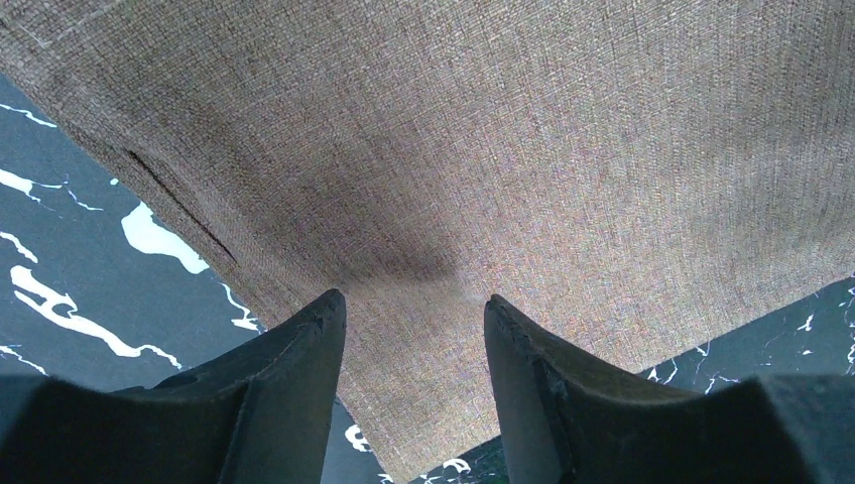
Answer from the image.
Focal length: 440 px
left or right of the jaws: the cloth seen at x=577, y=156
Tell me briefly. Right, that's it.
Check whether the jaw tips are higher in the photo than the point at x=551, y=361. Yes.
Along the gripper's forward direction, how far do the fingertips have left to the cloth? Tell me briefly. 42mm forward.
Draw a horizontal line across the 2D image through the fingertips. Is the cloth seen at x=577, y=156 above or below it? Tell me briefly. In the 2D image, the cloth seen at x=577, y=156 is above the fingertips.
